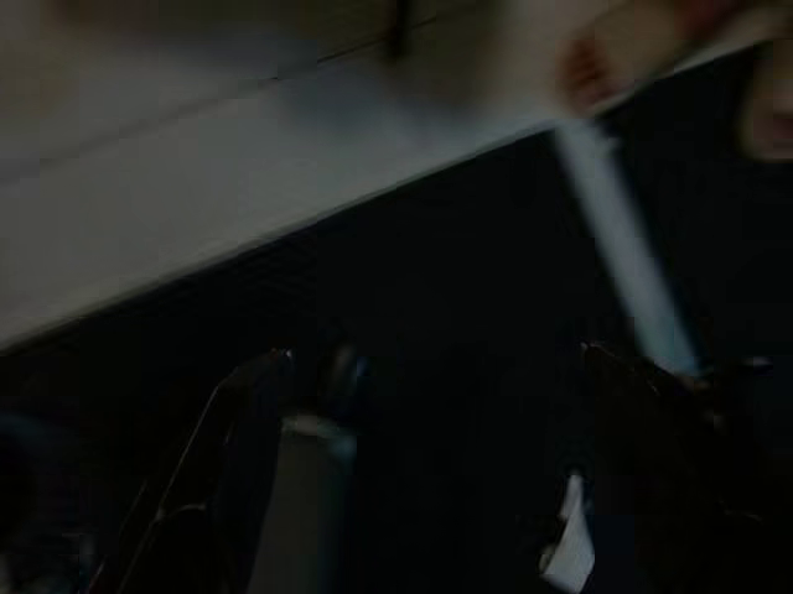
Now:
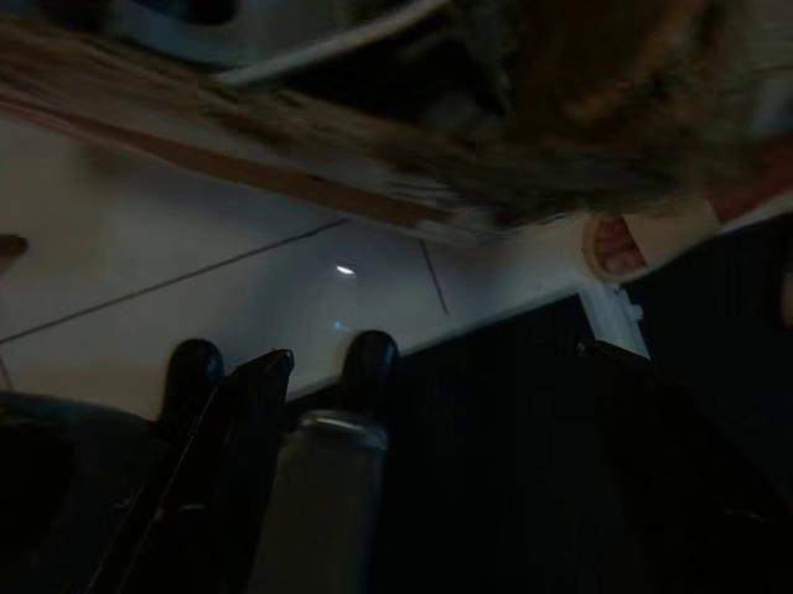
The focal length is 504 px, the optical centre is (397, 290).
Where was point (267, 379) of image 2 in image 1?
on the gripper
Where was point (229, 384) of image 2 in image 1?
on the gripper
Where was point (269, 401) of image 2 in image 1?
on the gripper
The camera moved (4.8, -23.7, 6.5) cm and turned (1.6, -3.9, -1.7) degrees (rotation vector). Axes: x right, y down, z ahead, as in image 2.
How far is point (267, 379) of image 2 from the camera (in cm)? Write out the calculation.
Match in image 1: it moves with the camera, so can't triangulate
Depth by eye ≈ 9.6 cm
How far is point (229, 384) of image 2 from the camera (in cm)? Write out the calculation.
Match in image 1: it moves with the camera, so can't triangulate
Depth by eye ≈ 9.1 cm
